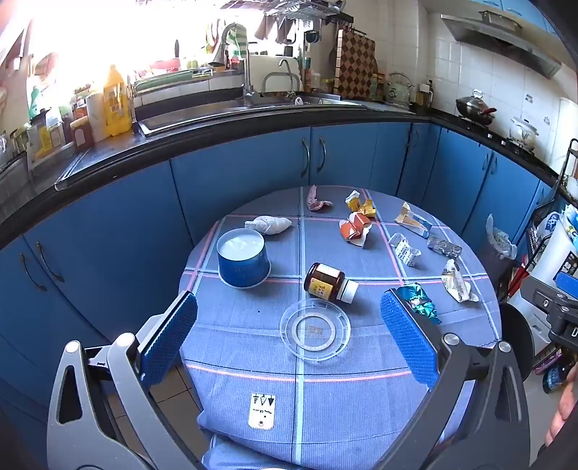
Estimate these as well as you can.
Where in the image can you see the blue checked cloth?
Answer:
325,389
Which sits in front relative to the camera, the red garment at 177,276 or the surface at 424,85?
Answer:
The camera can't see the red garment from here.
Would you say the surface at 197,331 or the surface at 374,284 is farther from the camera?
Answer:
The surface at 374,284.
